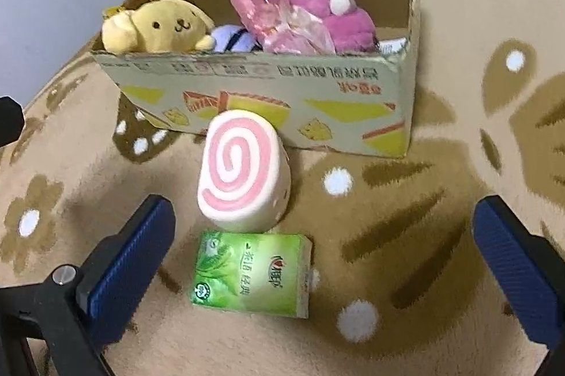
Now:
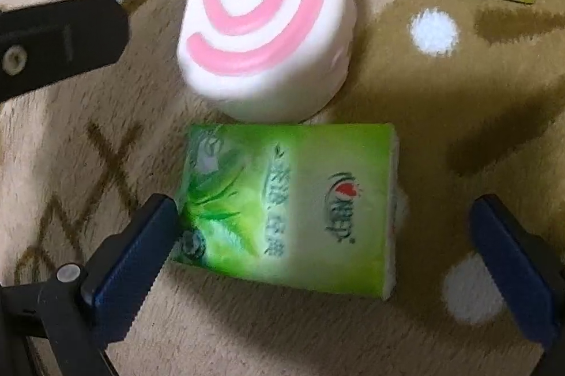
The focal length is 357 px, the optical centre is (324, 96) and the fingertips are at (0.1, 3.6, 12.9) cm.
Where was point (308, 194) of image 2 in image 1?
[261, 266]
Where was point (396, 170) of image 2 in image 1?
[309, 257]
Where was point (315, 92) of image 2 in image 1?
[265, 219]
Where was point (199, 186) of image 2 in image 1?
[207, 262]
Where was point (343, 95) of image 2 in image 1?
[285, 217]
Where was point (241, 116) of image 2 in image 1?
[229, 229]
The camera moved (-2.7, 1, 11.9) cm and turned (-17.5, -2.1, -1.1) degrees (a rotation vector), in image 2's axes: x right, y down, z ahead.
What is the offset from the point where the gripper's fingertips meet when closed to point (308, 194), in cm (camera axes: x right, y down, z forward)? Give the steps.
Same point in image 1: (261, 266)
Lens distortion: too large to triangulate
Estimated depth ~ 10.1 cm
Right of the camera = (x - centre x) * depth / focal length = (308 - 324) * 10.1 / 357 = -0.5 cm
Down from the camera = (y - centre y) * depth / focal length = (194 - 96) * 10.1 / 357 = 2.8 cm
Offset = (right, down, depth) - fingertips = (-0.5, 2.8, 10.1) - (0.1, 3.6, 12.9) = (-0.6, -0.8, -2.8) cm
Is that point where the fingertips would close? maybe
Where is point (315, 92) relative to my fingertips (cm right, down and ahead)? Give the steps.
Same point in image 1: (265, 219)
Lens distortion: too large to triangulate
Estimated depth ~ 11.7 cm
Right of the camera = (x - centre x) * depth / focal length = (315 - 324) * 11.7 / 357 = -0.3 cm
Down from the camera = (y - centre y) * depth / focal length = (92 - 96) * 11.7 / 357 = -0.1 cm
Offset = (right, down, depth) - fingertips = (-0.3, -0.1, 11.7) - (0.1, 3.6, 12.9) = (-0.4, -3.7, -1.2) cm
Is that point where the fingertips would close? no
